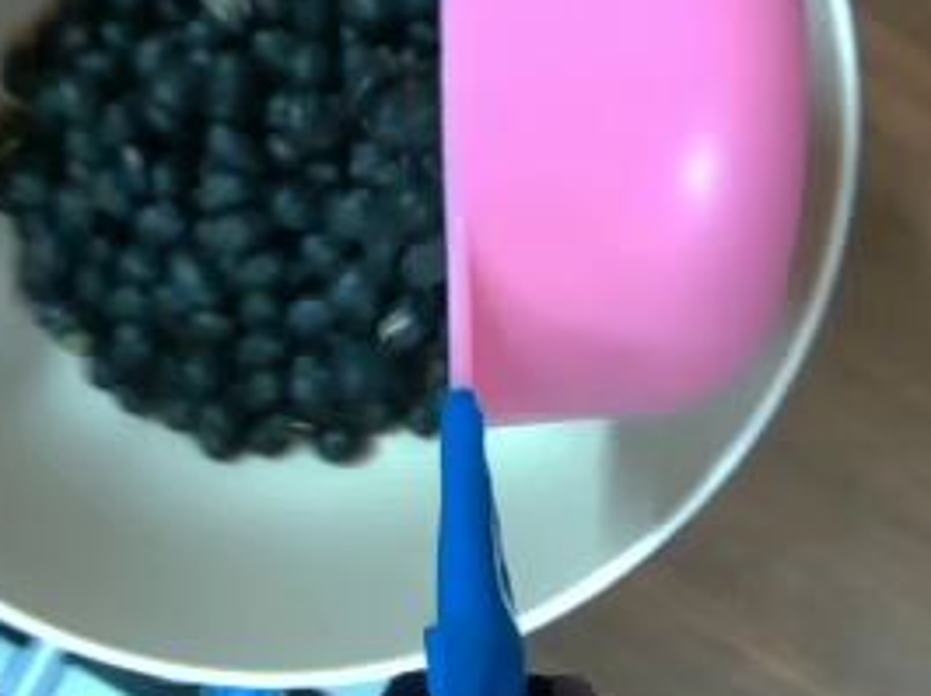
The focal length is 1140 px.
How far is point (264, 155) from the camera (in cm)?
20.6
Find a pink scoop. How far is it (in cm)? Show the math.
Position in the image: (621, 22)
Opposite edges: (446, 94), (803, 94)
Size in the image = 803 - 446 = 357 px
True size ≈ 3.8 cm
Distance from the camera = focal length * true size / size in the image = 1140 * 3.8 / 357 = 12.1 cm
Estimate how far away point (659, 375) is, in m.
0.128
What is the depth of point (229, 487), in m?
0.215
